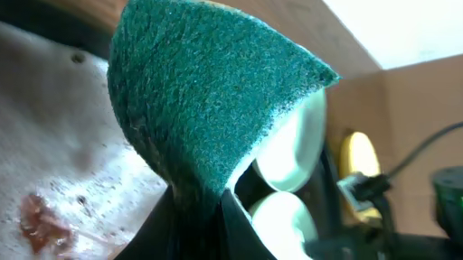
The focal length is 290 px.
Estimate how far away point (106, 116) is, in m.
0.221
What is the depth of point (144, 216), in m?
0.230
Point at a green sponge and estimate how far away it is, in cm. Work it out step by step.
Location: (211, 75)
Edges: (123, 11), (259, 142)
Span in the image = √((259 − 123)² + (142 − 11)²) = 189 px
Real span ≈ 5.9 cm
Depth = focal length × real span / span in the image = 290 × 5.9 / 189 = 9.1 cm
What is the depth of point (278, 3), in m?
0.494
